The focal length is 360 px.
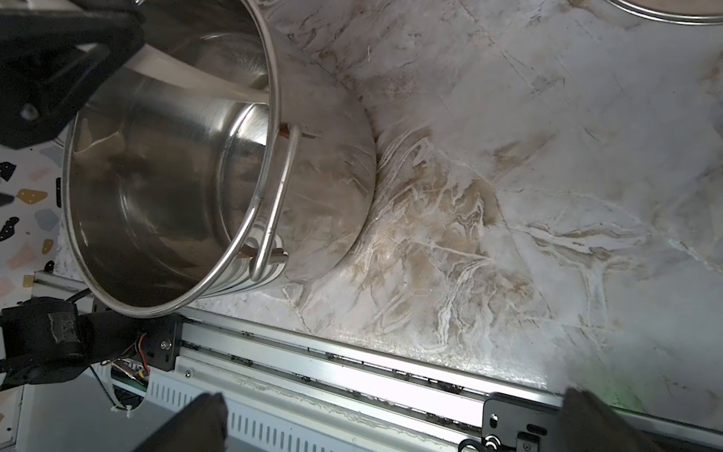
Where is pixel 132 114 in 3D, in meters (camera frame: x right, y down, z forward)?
(-0.238, -0.110, 0.394)

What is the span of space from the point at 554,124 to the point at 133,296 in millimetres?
384

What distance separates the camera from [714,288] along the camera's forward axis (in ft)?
0.79

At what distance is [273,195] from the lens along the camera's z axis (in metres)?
0.24

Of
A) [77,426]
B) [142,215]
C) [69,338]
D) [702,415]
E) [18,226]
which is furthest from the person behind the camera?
[18,226]

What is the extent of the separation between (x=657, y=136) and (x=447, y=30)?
216mm

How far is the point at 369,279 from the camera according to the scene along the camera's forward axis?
0.39 meters

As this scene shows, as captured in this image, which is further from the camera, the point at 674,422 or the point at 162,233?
the point at 162,233

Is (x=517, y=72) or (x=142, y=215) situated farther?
(x=142, y=215)

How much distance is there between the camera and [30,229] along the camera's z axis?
0.72 m

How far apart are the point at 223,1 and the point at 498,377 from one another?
39.1cm

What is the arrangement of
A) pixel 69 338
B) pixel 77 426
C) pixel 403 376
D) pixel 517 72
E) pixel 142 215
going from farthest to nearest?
pixel 77 426, pixel 69 338, pixel 142 215, pixel 403 376, pixel 517 72

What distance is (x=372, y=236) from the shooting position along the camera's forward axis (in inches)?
15.21

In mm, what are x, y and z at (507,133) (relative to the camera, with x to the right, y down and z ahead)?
(139, -82, 320)

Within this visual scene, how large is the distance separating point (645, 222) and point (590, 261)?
5.0 centimetres

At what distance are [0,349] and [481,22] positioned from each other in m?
0.60

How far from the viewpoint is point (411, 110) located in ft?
1.22

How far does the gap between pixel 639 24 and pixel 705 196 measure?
143 millimetres

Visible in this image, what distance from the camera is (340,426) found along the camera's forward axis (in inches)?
15.40

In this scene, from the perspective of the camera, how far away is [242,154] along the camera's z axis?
476 millimetres

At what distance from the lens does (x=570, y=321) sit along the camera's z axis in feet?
0.94

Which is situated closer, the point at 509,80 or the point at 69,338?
the point at 509,80

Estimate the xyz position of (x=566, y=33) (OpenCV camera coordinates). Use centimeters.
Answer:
(18.7, -16.4, 29.8)
